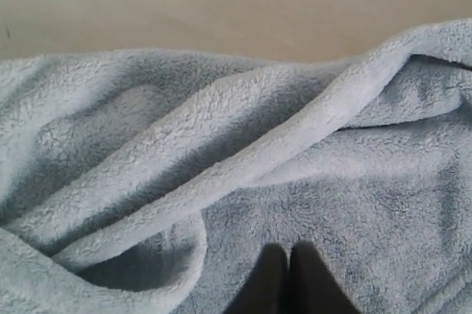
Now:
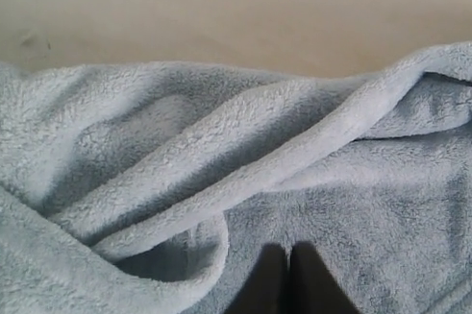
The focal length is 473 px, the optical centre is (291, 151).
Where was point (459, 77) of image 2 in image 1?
[450, 59]
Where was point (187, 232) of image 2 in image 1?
[161, 234]
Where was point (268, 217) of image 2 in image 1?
[248, 214]
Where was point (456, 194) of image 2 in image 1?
[447, 184]
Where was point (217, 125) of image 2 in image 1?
[188, 118]
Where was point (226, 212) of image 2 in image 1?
[203, 211]
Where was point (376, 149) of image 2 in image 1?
[361, 139]
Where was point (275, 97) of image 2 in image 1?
[250, 86]
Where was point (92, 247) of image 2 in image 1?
[56, 255]
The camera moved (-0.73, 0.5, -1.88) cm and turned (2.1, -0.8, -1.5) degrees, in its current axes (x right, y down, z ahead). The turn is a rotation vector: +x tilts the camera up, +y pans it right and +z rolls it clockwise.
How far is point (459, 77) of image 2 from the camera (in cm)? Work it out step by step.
Match in image 1: (450, 59)
Lens distortion: small
Corrected for the turn = (450, 59) rotated by (-2.1, 0.8, 1.5) degrees = (458, 81)
Parallax in y = 81 - 77 = 4 px, too small to triangulate
Depth by eye ~ 25.7 cm
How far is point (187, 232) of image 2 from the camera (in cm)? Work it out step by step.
Match in image 1: (161, 234)
Lens distortion: small
Corrected for the turn = (161, 234) rotated by (-2.1, 0.8, 1.5) degrees = (165, 248)
Parallax in x = 165 - 187 = -22 px
Pixels from centre = 165 - 291 = -126 px
Depth = (focal length * move right - pixels from centre * move ahead) / parallax = (473 * (-0.73) - (-126) * (-1.88)) / (-22) = (-345.29 - 236.88) / (-22) = -582.17 / (-22) = 26.5 cm
